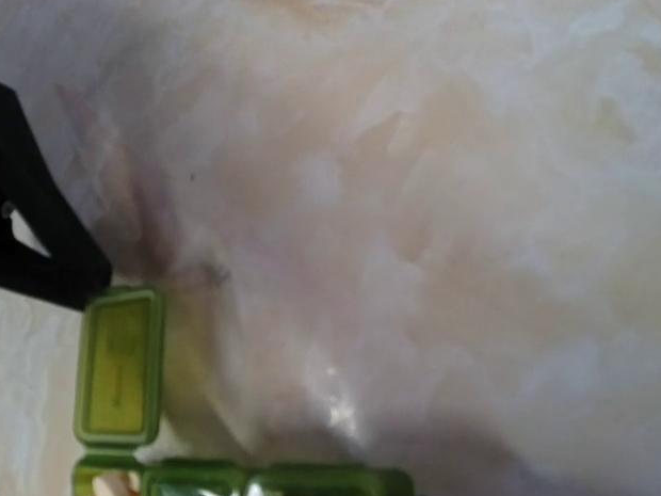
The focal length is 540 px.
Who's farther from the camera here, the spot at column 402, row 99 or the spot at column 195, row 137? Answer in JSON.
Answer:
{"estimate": "spot at column 195, row 137"}
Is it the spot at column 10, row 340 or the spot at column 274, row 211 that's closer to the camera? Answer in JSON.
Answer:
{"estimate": "spot at column 274, row 211"}
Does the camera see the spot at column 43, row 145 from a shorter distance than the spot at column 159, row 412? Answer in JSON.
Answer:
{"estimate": false}
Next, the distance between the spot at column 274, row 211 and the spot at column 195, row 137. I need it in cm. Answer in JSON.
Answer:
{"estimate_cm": 4.4}
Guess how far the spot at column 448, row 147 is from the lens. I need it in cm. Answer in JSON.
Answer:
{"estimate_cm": 12.8}
